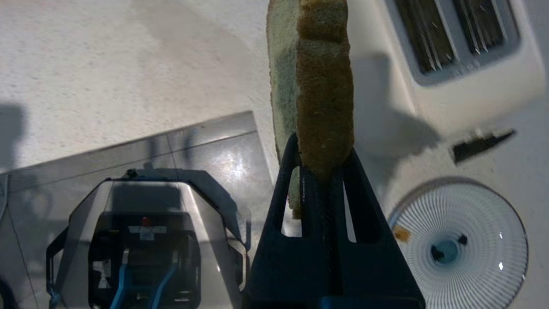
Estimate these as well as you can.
1. Say how much deeper the striped round dish at (459,250) sits than the surface at (390,125).
[1] 0.23 m
[2] 0.14 m
[3] 0.37 m
[2] 0.14 m
2. Say how much deeper the surface at (22,135) sits than the surface at (384,127).
[1] 0.07 m
[2] 0.04 m
[3] 0.11 m
[4] 0.18 m
[3] 0.11 m
3. Say how much deeper the surface at (499,252) sits than the surface at (393,127).
[1] 0.04 m
[2] 0.07 m
[3] 0.02 m
[4] 0.13 m
[4] 0.13 m
4. the camera and the surface at (132,117) less than 0.3 m apart?
[1] No
[2] Yes
[1] No
5. Please tell me the depth of the surface at (434,307) as seen from the camera.
[1] 0.39 m
[2] 0.18 m
[1] 0.39 m
